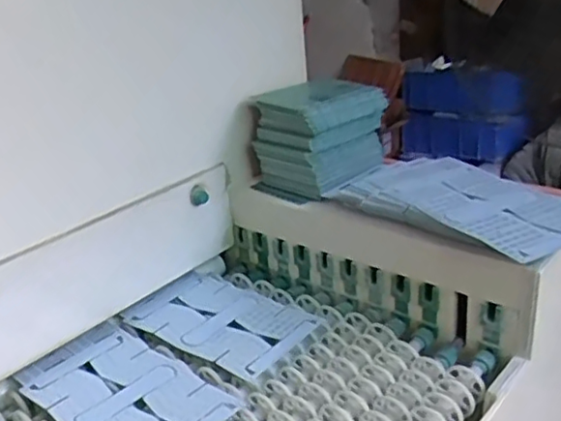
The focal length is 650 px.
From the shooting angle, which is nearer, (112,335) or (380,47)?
(112,335)

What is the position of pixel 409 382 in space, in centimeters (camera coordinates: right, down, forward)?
(13.0, 17.3, 64.8)

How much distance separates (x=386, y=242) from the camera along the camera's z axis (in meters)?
0.734

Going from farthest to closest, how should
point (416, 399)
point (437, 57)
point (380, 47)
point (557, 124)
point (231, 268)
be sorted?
point (380, 47) → point (437, 57) → point (557, 124) → point (231, 268) → point (416, 399)

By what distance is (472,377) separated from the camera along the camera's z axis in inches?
25.25

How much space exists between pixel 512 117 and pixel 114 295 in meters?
1.871

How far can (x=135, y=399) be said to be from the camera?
0.638 meters

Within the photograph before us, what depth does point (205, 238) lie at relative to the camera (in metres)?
0.858

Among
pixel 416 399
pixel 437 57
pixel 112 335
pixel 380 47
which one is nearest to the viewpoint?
pixel 416 399

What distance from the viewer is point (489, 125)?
8.039ft

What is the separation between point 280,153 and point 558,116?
1545 mm

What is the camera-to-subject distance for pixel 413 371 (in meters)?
0.662

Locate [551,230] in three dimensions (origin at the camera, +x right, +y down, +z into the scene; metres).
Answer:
(0.256, 0.019, 0.610)

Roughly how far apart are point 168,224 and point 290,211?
155 mm

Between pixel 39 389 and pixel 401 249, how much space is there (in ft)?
1.362

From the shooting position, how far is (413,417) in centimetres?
60.5

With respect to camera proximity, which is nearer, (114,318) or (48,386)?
(48,386)

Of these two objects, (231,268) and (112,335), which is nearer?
(112,335)

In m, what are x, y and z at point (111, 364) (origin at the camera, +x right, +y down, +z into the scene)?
(-0.182, 0.166, 0.693)

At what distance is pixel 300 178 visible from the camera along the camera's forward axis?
0.822 meters

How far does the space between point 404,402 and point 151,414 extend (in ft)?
0.801

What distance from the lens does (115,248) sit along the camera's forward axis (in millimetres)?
774

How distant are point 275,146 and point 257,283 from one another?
7.10 inches
